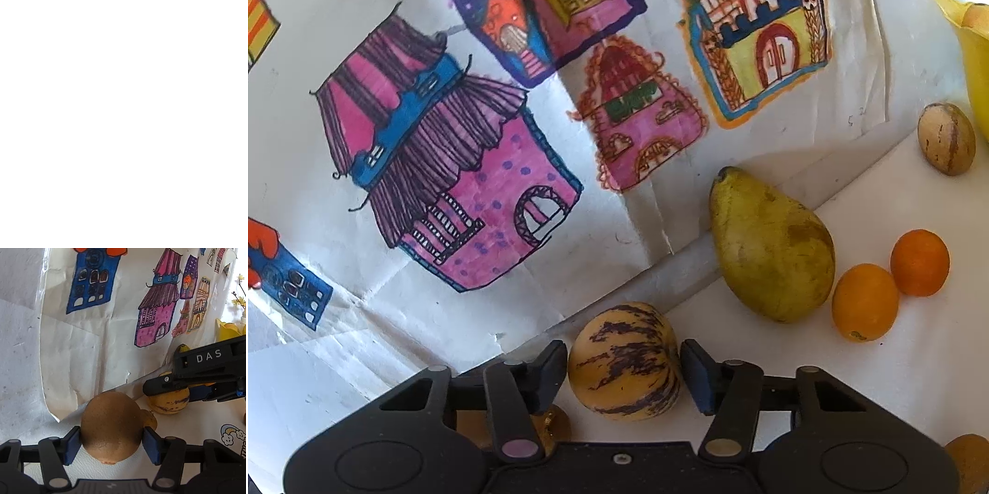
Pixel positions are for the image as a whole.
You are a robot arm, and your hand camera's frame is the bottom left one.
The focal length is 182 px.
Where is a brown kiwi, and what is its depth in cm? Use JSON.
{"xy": [111, 428], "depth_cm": 12.9}
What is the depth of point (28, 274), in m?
0.071
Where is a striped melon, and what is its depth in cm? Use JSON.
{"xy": [169, 405], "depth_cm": 19.8}
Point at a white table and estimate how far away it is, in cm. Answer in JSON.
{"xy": [195, 436], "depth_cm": 19.6}
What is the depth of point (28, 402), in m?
0.113
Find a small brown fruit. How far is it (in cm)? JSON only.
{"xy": [150, 419], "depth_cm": 17.5}
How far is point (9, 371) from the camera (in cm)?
9.2
